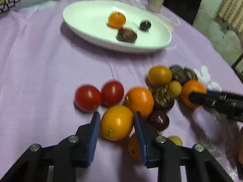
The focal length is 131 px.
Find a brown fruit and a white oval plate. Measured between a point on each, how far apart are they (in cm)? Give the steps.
Brown fruit: at (126, 34), depth: about 23.9 cm
White oval plate: at (82, 17), depth: about 28.3 cm
Gap in the image plane: about 12.2 cm
Depth gap = 28.3 - 23.9 = 4.4 cm
Distance = sqrt(gap in the image plane^2 + depth gap^2) = sqrt(12.2^2 + 4.4^2) = 13.0 cm
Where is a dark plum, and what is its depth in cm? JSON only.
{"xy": [145, 25], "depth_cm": 29.3}
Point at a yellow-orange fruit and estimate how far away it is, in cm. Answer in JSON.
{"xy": [116, 123], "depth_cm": 11.3}
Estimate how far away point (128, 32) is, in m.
0.24
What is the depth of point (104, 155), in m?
0.12
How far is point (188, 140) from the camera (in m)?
0.15
